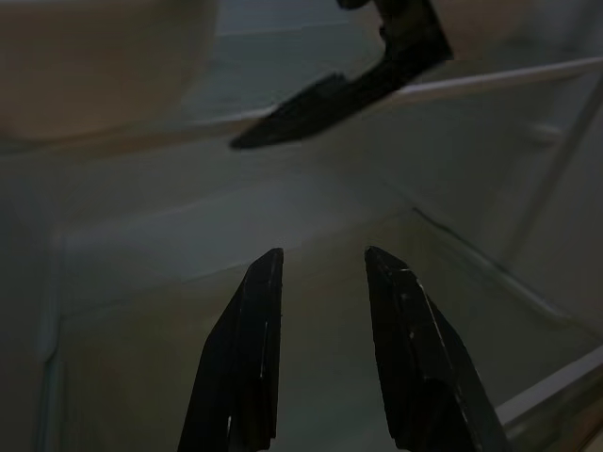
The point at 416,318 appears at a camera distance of 0.074 m.
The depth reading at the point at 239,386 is 0.065 m.
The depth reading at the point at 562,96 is 0.266 m.
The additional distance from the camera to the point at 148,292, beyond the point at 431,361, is 0.278 m.
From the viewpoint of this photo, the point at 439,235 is 0.406 m away.
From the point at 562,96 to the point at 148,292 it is 0.362 m.
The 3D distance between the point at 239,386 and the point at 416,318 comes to 0.035 m.
